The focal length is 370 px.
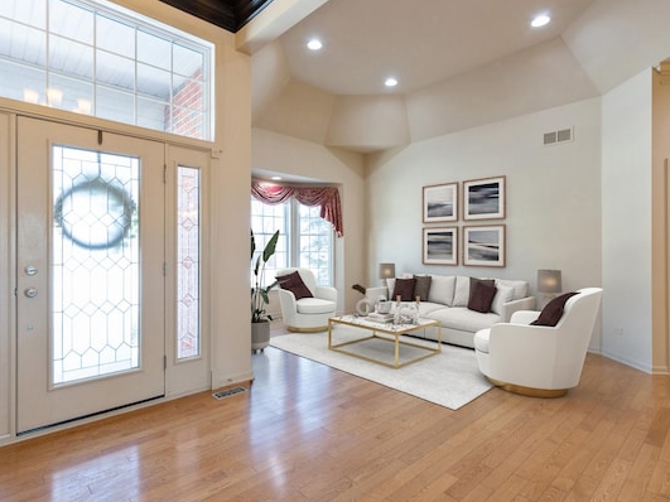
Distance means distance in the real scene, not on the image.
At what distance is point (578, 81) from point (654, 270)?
2442 mm

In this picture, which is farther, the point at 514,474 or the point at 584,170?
the point at 584,170

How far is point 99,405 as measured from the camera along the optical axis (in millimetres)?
2785

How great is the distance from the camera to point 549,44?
4.64m

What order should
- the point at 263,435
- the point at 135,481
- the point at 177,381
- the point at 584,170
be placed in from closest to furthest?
the point at 135,481, the point at 263,435, the point at 177,381, the point at 584,170

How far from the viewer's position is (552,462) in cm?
244

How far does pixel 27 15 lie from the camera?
97.9 inches

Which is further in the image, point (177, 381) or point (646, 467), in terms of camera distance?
point (177, 381)

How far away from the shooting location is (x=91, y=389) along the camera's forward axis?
275 cm

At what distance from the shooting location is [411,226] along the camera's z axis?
6846 mm

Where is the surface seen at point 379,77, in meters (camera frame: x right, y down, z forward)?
(0.63, -2.55, 5.47)

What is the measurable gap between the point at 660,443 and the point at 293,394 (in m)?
2.68

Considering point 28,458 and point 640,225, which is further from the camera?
point 640,225

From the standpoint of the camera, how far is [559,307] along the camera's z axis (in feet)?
11.1

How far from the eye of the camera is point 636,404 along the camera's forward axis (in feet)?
11.1

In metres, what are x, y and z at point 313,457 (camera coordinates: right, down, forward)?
(-0.14, 1.31, 2.40)

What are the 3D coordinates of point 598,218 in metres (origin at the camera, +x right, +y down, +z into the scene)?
(3.31, -0.41, 4.94)

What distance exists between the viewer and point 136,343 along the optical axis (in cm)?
299

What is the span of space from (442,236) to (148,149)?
4.85 m

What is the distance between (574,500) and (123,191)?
3.58 meters

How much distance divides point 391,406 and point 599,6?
442 cm

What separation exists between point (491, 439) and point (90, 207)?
11.1 ft

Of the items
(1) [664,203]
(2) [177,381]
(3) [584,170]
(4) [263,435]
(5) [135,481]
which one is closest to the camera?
(5) [135,481]
